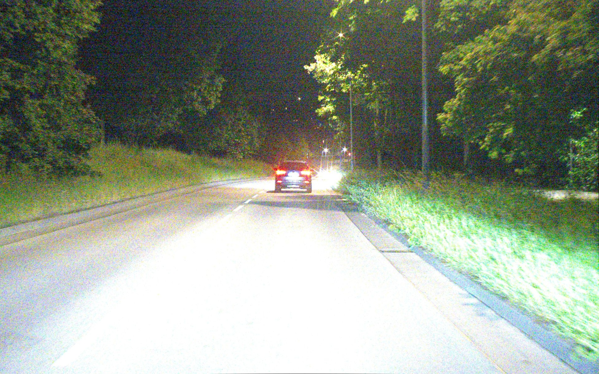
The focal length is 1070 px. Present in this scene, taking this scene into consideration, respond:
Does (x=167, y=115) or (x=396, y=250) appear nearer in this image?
(x=396, y=250)

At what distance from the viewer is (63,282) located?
12.9 m

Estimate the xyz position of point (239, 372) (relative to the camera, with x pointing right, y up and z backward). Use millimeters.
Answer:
(-420, -1362, -7732)

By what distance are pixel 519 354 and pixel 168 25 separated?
1887 inches

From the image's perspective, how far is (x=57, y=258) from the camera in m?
15.9

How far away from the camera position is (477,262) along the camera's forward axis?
13.1 metres

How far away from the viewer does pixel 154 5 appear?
54.2m

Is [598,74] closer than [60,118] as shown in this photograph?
Yes

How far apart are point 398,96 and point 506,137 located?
37.7 metres

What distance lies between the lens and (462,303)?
457 inches

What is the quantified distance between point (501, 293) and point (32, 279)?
228 inches

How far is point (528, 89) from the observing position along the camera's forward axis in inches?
531

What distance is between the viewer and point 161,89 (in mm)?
52279

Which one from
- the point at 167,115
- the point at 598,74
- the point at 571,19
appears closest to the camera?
the point at 598,74

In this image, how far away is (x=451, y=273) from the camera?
46.9 feet

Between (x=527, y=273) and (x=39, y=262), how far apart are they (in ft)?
25.9

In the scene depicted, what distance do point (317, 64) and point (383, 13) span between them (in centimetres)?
3504

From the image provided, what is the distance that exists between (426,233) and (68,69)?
1394 centimetres

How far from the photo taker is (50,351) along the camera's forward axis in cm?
834

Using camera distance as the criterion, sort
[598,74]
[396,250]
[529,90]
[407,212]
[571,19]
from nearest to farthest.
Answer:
1. [598,74]
2. [529,90]
3. [571,19]
4. [396,250]
5. [407,212]

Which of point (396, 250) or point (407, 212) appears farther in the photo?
point (407, 212)

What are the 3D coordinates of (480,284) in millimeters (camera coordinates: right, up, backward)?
(2082, -1145, -12159)

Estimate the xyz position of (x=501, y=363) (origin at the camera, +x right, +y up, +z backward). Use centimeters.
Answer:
(155, -136, -811)
